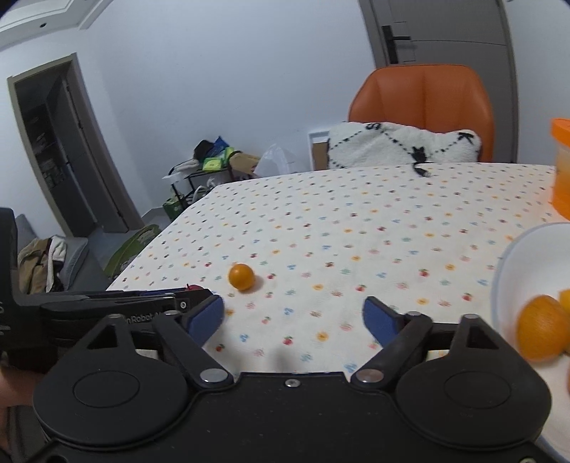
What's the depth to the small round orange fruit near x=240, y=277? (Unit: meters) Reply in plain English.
The range from the camera to the small round orange fruit near x=240, y=277 is 0.243 m.
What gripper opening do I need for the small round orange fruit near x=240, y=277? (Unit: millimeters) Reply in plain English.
The breadth of the small round orange fruit near x=240, y=277 is about 27 mm.
